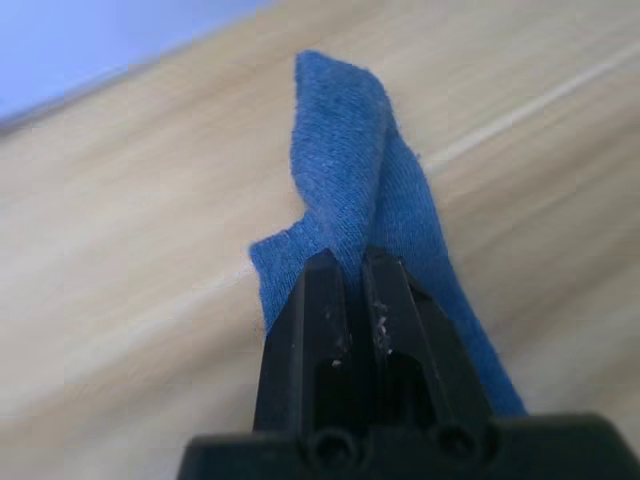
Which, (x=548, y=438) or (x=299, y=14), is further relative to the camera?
(x=299, y=14)

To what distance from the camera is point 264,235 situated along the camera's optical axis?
0.133 metres

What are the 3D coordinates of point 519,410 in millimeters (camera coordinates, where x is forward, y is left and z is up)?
(93, -46, -41)

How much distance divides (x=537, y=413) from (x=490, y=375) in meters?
0.025

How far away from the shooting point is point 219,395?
0.368 ft

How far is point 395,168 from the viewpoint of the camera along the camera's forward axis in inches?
4.58

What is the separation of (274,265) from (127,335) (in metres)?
0.054

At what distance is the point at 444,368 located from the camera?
6.3 cm

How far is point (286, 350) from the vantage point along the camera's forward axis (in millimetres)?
70

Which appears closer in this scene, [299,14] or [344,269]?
[344,269]

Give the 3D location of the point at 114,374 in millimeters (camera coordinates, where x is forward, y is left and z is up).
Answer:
(117, 63, -41)

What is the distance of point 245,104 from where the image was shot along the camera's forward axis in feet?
0.523

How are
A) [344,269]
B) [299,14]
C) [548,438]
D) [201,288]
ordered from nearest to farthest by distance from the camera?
[548,438] → [344,269] → [201,288] → [299,14]

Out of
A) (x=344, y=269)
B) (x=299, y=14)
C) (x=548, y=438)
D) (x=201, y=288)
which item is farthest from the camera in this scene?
(x=299, y=14)

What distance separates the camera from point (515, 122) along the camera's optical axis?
0.146 m

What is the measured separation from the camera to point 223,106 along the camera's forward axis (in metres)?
0.160

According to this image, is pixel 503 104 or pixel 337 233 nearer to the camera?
pixel 337 233

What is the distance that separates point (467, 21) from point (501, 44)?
19 millimetres

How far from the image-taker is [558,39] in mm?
161

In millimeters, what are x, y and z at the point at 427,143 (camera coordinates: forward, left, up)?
(145, -38, 35)

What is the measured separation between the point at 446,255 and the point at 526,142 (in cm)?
6.4

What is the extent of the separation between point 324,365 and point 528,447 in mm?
30

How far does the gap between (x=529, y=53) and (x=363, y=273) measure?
0.441ft
